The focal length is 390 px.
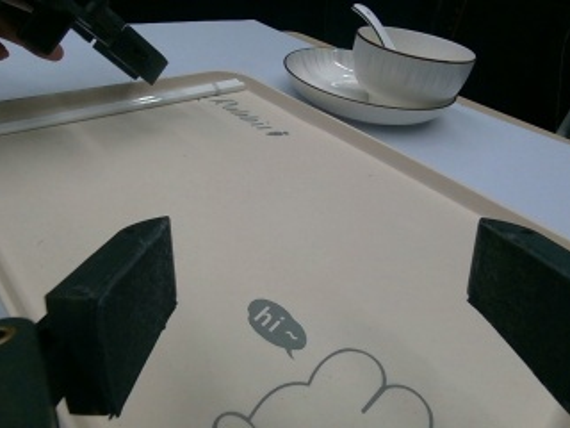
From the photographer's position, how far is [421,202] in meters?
0.274

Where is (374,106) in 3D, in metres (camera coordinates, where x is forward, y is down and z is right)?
(0.342, -0.095, 0.080)

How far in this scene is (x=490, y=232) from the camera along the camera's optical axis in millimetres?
95

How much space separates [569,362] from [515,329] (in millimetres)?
15

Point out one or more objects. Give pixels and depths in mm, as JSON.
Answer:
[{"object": "bowl", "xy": [410, 61], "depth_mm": 331}, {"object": "chopsticks", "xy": [93, 111], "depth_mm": 319}]

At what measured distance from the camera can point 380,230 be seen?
0.242 meters

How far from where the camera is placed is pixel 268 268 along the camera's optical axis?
20.5 cm

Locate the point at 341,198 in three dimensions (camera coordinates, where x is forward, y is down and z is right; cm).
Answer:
(26.5, -1.0, 3.8)

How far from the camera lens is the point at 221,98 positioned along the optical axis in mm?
378

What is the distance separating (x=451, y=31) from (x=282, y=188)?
177.0 centimetres

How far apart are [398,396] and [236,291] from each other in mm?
86

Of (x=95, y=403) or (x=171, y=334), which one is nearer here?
(x=95, y=403)

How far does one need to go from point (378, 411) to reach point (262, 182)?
163 millimetres

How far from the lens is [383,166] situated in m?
0.307

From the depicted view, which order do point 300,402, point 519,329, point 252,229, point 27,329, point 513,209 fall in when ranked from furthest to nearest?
point 513,209, point 252,229, point 300,402, point 519,329, point 27,329

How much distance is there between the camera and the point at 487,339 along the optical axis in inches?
7.24

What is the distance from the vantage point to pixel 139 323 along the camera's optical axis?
0.079m
